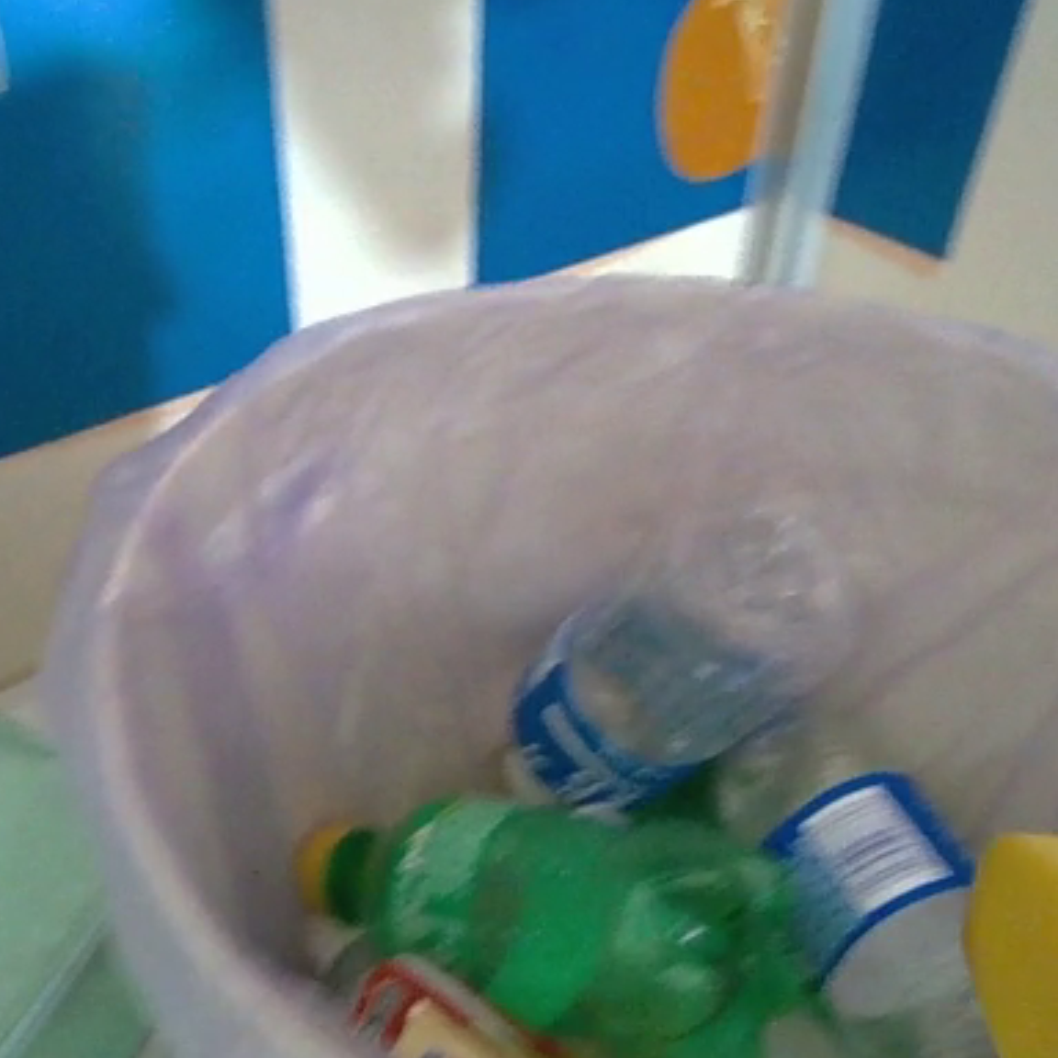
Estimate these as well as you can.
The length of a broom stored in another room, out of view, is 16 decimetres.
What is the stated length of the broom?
16 decimetres
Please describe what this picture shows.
The picture shows a lined bin holding discarded plastic bottles, including a green one and clear ones with blue labels, in front of a blue and white background.
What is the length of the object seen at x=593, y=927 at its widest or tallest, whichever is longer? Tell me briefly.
Roughly 4.4 inches.
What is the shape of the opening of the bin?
Round
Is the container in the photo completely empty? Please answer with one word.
No
